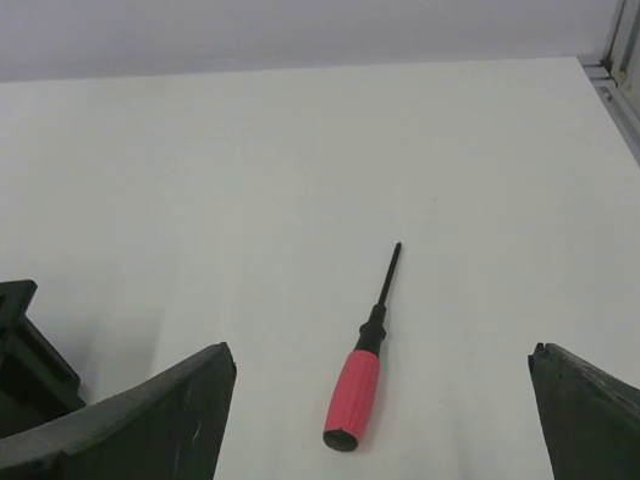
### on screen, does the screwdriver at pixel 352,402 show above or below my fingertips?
below

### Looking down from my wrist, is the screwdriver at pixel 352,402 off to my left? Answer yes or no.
yes

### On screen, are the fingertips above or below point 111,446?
above

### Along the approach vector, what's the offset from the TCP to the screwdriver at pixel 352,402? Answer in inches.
2.1 inches

